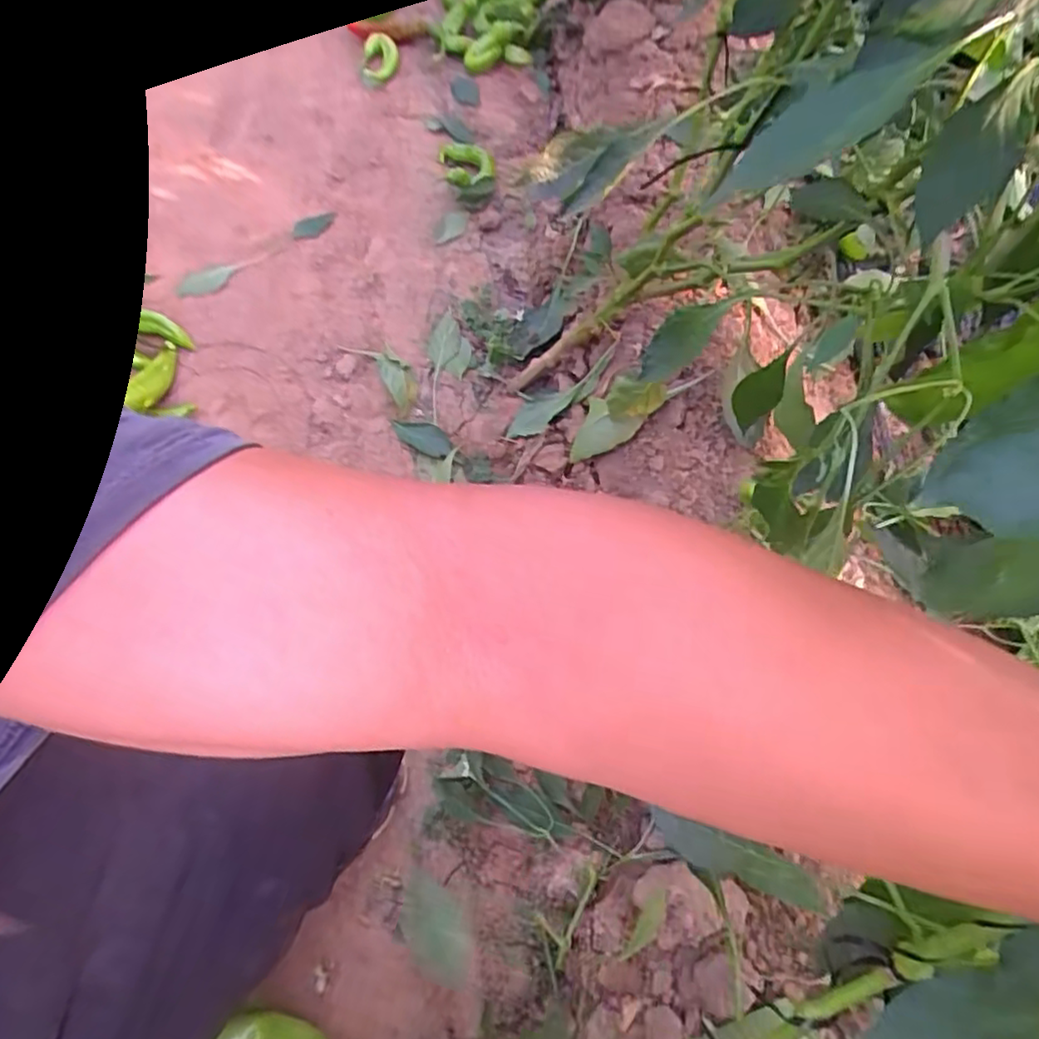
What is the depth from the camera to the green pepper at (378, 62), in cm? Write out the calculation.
Edge pixels: (379, 32), (379, 85)
Physical span parallel to the image plane ~ 8.8 cm
Span in the image = 85 - 32 = 53 px
Focal length ~ 650 px
Depth = focal length * physical span / span in the image = 650 * 8.8 / 53 = 107.9 cm
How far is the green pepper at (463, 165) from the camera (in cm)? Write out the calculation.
Edge pixels: (438, 160), (494, 160)
Physical span parallel to the image plane ~ 8.1 cm
Span in the image = 494 - 438 = 56 px
Depth = focal length * physical span / span in the image = 650 * 8.1 / 56 = 94.0 cm
